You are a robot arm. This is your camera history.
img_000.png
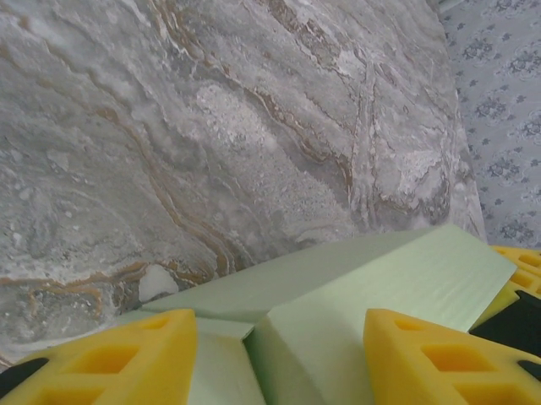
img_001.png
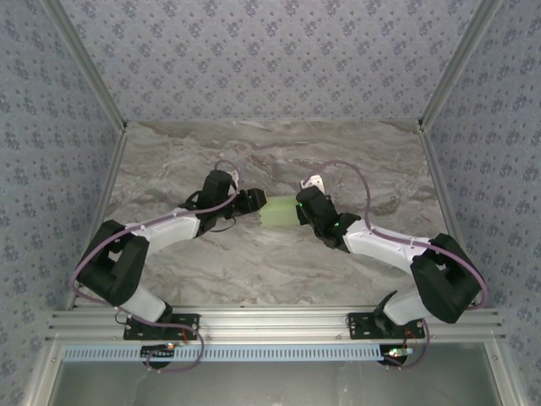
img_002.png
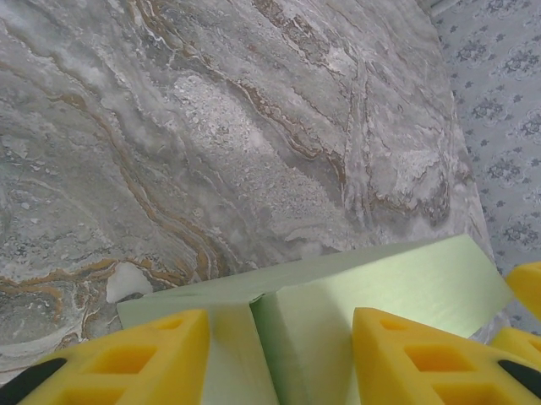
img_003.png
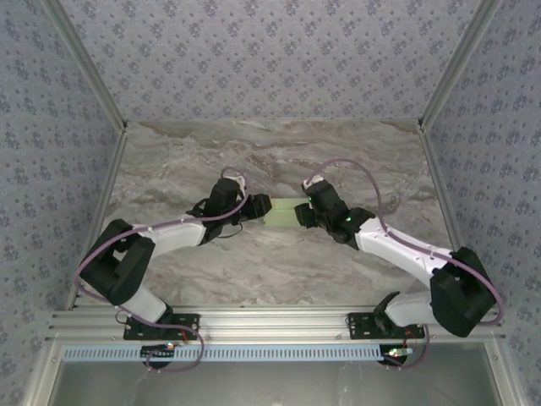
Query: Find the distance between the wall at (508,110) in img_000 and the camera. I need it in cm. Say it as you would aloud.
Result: Fifty-nine centimetres.
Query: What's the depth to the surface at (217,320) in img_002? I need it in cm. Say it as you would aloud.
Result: Nine centimetres.
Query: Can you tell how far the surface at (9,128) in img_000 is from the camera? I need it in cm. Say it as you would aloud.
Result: Fourteen centimetres.
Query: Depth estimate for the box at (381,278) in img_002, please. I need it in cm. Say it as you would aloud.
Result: Eleven centimetres.
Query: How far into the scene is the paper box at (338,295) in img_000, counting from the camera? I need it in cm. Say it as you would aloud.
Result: Eleven centimetres.
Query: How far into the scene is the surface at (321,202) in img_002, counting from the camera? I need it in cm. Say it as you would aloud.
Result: Twenty-seven centimetres.
